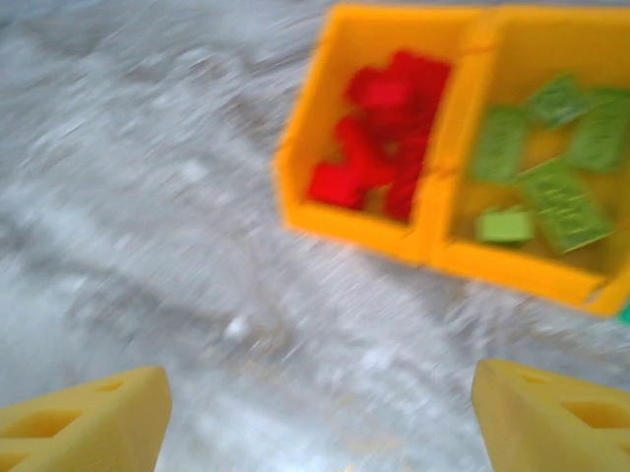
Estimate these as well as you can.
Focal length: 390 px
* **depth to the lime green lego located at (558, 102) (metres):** 0.281
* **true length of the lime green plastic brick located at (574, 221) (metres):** 0.066
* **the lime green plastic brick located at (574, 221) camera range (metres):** 0.262
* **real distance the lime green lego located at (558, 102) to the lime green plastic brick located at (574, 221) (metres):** 0.091
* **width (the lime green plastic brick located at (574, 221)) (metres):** 0.039
